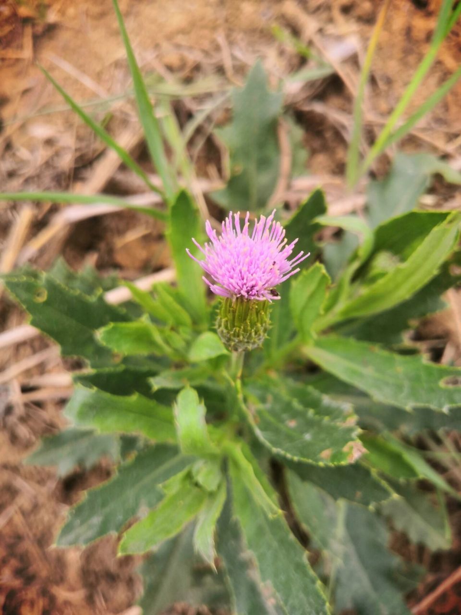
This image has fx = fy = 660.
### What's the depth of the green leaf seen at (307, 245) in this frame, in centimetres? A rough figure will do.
It's 17 cm away.

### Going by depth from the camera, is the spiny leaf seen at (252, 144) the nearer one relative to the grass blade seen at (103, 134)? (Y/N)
N

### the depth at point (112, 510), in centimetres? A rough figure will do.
It's 16 cm away.

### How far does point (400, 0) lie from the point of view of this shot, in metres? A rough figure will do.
It's 0.22 m away.

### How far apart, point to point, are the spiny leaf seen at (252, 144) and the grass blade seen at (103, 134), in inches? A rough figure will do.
I get 2 in.

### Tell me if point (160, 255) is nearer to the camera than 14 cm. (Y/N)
N

